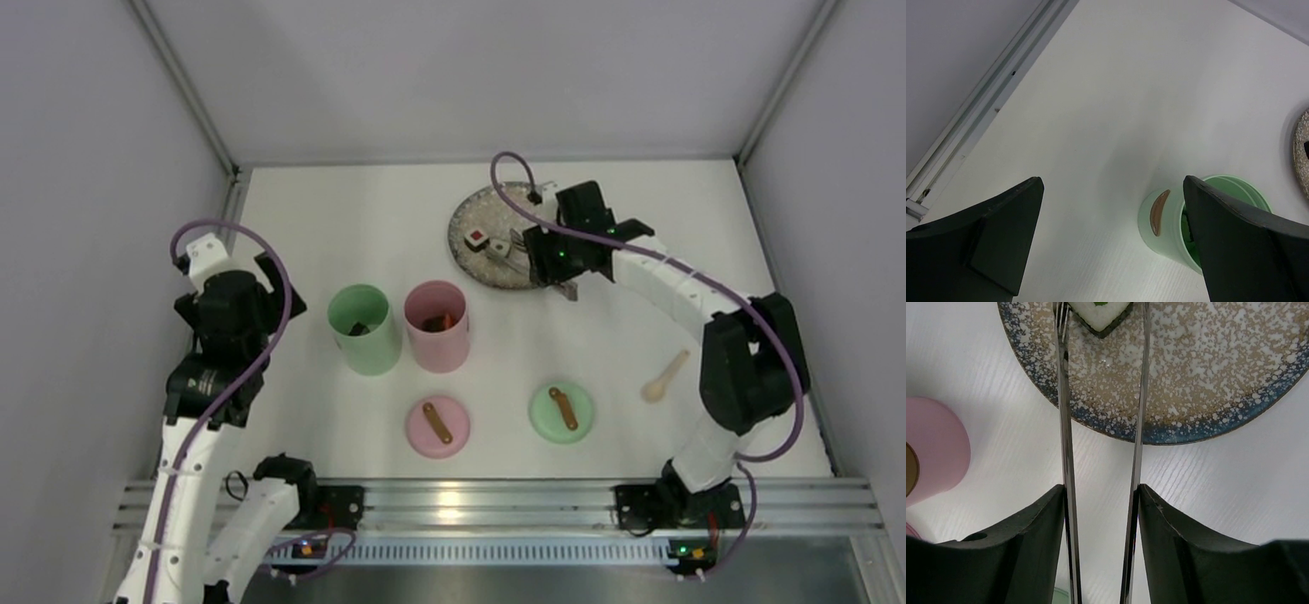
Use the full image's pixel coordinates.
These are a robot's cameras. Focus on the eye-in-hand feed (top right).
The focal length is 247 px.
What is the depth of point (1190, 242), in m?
0.34
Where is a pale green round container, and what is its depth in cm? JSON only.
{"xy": [1167, 230], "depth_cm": 26.3}
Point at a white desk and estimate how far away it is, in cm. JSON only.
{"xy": [1095, 94], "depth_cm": 41.7}
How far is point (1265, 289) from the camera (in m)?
0.07
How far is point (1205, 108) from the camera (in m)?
0.44
